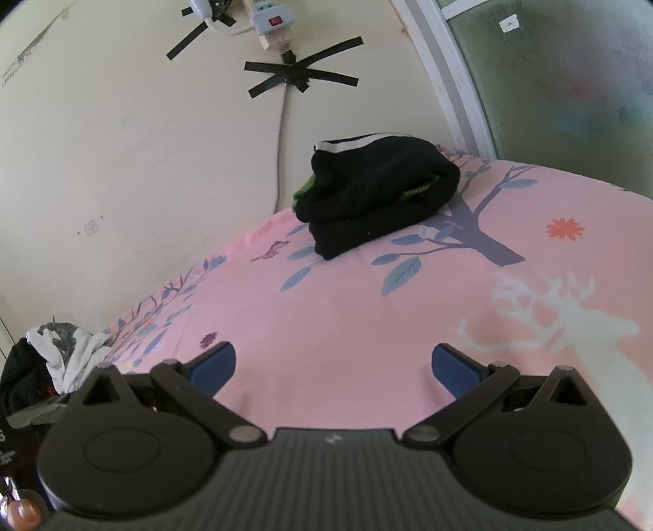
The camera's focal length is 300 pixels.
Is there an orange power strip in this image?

No.

